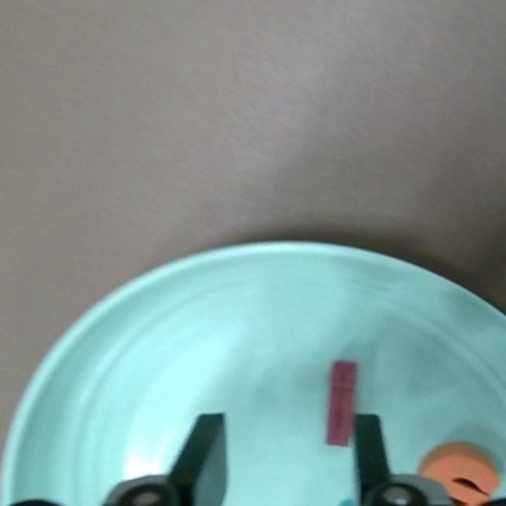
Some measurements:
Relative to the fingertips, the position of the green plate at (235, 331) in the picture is higher.
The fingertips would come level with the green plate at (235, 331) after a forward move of 3.6 cm.
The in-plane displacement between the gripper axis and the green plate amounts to 1.9 cm to the left and 2.3 cm up.
